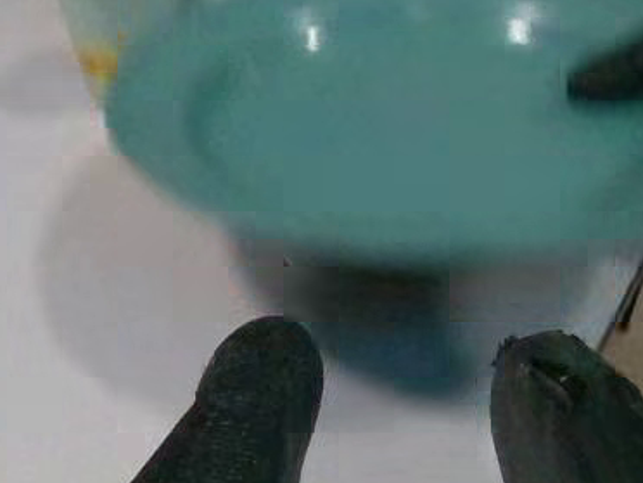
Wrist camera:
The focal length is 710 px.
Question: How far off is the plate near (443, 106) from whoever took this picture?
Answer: 29.6 centimeters.

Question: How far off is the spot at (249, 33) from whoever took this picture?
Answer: 32.3 centimeters.

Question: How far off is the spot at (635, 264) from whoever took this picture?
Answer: 26.6 centimeters.

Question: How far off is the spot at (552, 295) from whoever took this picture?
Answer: 25.6 centimeters.

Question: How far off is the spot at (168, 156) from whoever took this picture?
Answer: 24.2 centimeters.

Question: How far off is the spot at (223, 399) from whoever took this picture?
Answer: 7.7 centimeters.

